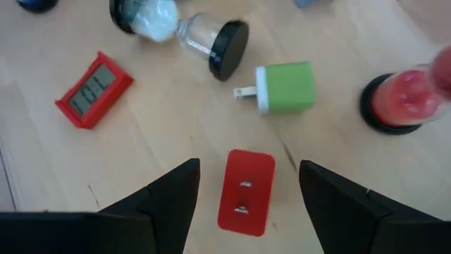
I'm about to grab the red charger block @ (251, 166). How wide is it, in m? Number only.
0.027
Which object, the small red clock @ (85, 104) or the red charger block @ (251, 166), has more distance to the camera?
small red clock
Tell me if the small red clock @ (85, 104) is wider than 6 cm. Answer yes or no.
No
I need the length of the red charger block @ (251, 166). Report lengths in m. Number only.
0.045
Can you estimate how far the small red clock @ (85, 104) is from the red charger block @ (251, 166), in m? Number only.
0.160
